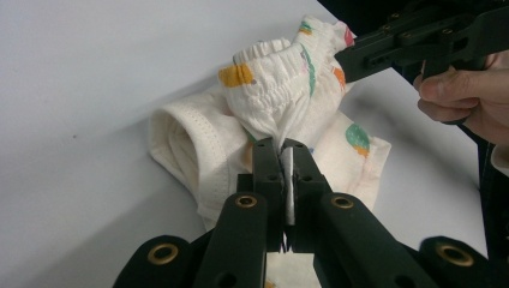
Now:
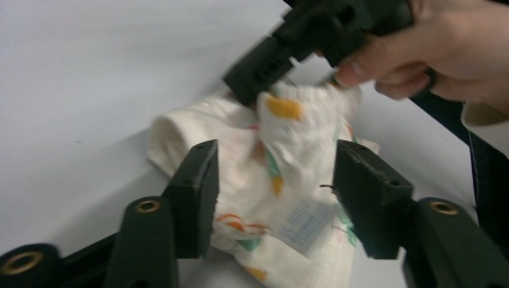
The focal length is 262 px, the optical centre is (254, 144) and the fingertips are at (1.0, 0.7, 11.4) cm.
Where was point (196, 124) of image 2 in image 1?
[199, 115]
